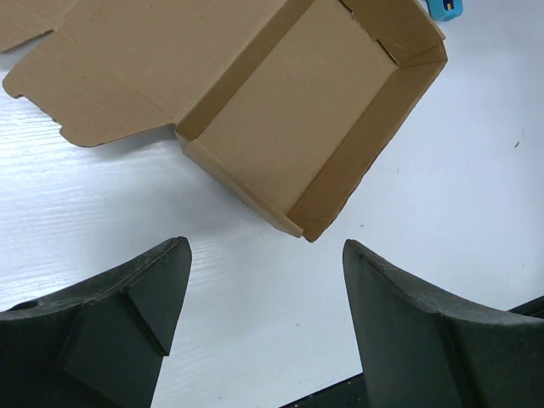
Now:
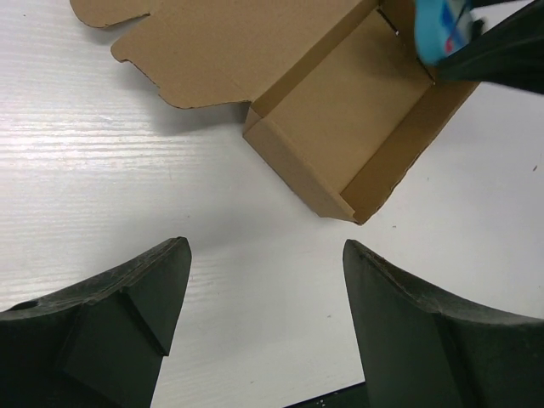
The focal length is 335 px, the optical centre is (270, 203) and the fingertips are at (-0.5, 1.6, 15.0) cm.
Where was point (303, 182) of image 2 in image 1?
[249, 200]
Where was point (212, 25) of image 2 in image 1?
[125, 37]
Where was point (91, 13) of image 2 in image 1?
out of view
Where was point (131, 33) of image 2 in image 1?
[27, 59]
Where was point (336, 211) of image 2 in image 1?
[286, 228]
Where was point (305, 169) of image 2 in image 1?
[245, 191]
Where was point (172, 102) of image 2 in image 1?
[77, 141]
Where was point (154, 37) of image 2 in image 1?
[56, 62]
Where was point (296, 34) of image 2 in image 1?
[221, 39]
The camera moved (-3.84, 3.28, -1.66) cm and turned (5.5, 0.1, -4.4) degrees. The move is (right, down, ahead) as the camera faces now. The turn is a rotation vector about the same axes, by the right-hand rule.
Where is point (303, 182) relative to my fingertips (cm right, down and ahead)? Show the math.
Same point in image 1: (249, 200)
Lens distortion: small
With the camera's turn undone = (249, 200) rotated by (-5.5, -0.1, 4.4) degrees = (247, 231)
Shift in x = 247 - 303 = -56 px
Pixels from centre = 247 - 270 = -23 px
Depth = (focal length · move right - pixels from centre · move ahead) / shift = (335 · (-3.84) - (-23) · (-1.66)) / (-56) = (-1286.4 - 38.18) / (-56) = -1324.58 / (-56) = 23.7 cm
Right of the camera = (x - centre x) · depth / focal length = (303 - 270) · 23.7 / 335 = 2.3 cm
Down from the camera = (y - centre y) · depth / focal length = (182 - 203) · 23.7 / 335 = -1.5 cm
From the fingertips = (right, down, depth) - fingertips = (2.3, -1.5, 23.7) - (-0.5, 1.6, 15.0) = (2.8, -3.1, 8.7) cm
Between the fingers? no
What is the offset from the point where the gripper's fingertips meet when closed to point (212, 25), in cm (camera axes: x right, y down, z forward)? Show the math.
Same point in image 1: (125, 37)
Lens distortion: small
With the camera's turn undone = (125, 37) rotated by (-5.5, -0.1, 4.4) degrees = (142, 65)
Shift in x = 142 - 212 = -70 px
Pixels from centre = 142 - 270 = -128 px
Depth = (focal length · move right - pixels from centre · move ahead) / shift = (335 · (-3.84) - (-128) · (-1.66)) / (-70) = (-1286.4 - 212.48) / (-70) = -1498.88 / (-70) = 21.4 cm
Right of the camera = (x - centre x) · depth / focal length = (212 - 270) · 21.4 / 335 = -3.7 cm
Down from the camera = (y - centre y) · depth / focal length = (25 - 203) · 21.4 / 335 = -11.4 cm
From the fingertips = (right, down, depth) - fingertips = (-3.7, -11.4, 21.4) - (-0.5, 1.6, 15.0) = (-3.2, -13.0, 6.4) cm
Between the fingers? no
